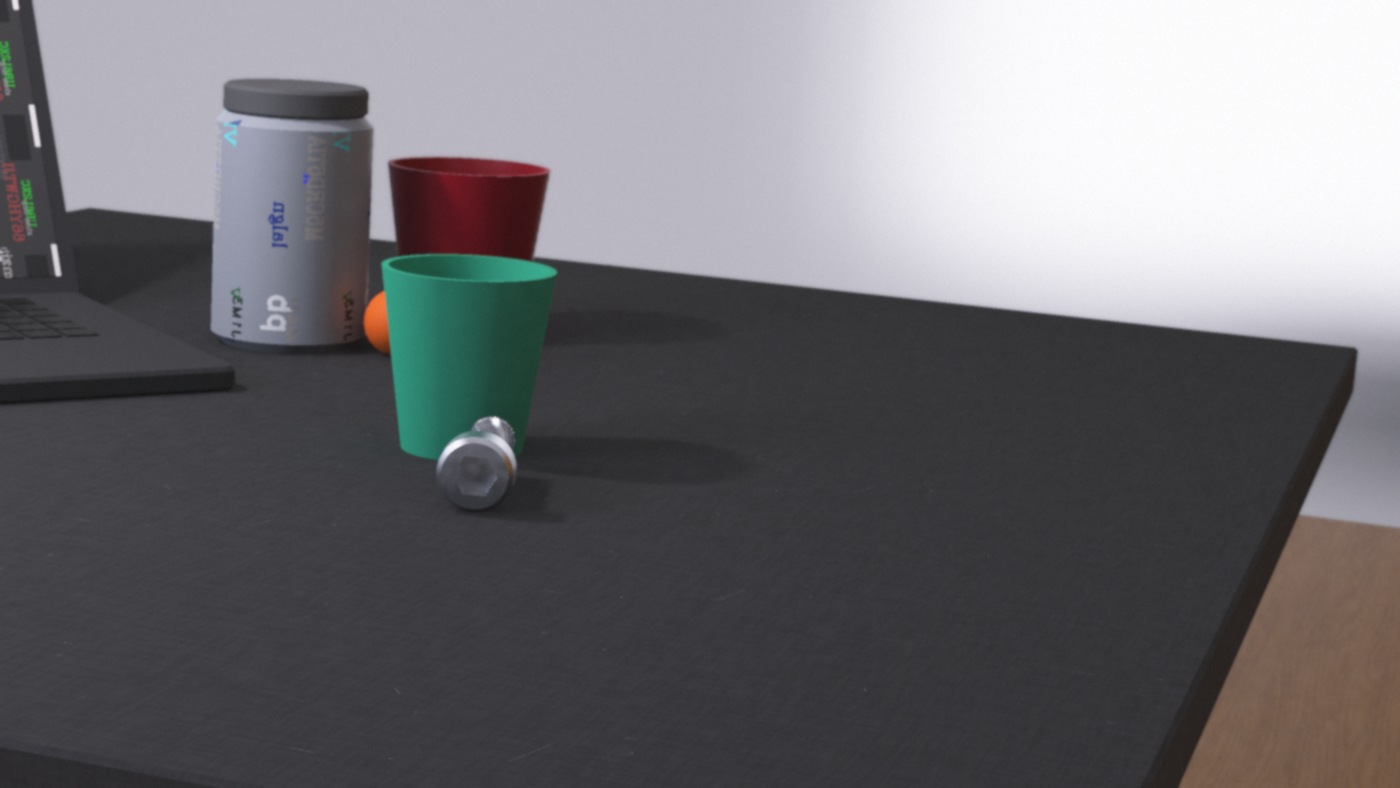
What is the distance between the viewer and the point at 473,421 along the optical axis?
42.75 inches

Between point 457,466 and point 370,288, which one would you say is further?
point 370,288

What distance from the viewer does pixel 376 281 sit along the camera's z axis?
1566 mm

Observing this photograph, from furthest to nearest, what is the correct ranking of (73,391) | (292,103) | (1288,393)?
1. (1288,393)
2. (292,103)
3. (73,391)

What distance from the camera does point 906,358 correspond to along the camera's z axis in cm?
141.4

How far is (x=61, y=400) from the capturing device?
1.16 meters

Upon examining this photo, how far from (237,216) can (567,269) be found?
0.40m

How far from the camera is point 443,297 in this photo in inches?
42.03

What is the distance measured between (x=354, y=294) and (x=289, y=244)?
47mm

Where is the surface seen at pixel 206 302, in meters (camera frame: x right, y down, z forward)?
(-0.285, -0.053, 1.451)

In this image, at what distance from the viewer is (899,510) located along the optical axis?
1053 millimetres

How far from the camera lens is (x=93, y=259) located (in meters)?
1.58

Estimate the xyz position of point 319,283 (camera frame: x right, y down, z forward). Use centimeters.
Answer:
(-19.7, -5.7, 130.3)

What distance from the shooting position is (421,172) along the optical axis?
1342 millimetres

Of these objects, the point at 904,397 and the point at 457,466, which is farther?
the point at 904,397

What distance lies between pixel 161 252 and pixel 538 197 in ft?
1.21

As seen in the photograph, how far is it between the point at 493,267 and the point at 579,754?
0.44 meters

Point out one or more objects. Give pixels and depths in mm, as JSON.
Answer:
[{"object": "jar", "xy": [292, 216], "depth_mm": 1291}, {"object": "bolt", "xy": [478, 467], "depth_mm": 1006}]
